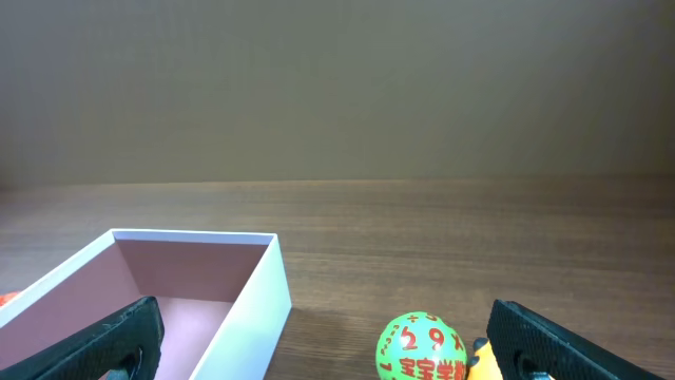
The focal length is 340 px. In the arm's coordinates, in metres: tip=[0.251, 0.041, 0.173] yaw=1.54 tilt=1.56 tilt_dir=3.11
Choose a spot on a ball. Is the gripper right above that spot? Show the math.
Ball: at (421, 348)
Spot straight below the gripper: below the image
Offset right in the image ≈ 0.046 m
Offset up in the image ≈ 0.089 m
Image right, in the arm's axes = (cos(yaw), sin(yaw)) = (cos(1.54), sin(1.54)) = (0.031, 1.000)
Image up, in the arm's axes = (-sin(yaw), cos(yaw)) = (-1.000, 0.031)
Move = offset right · image right + offset up · image up = 0.046 · (0.031, 1.000) + 0.089 · (-1.000, 0.031) = (-0.088, 0.049) m
Target = tip + move = (0.251, 0.041) + (-0.088, 0.049) = (0.163, 0.090) m
Distance to move = √((-0.088)² + 0.049²) = 0.101 m
Lined up (within 0.02 m)? 0.101 ≥ 0.02, so no
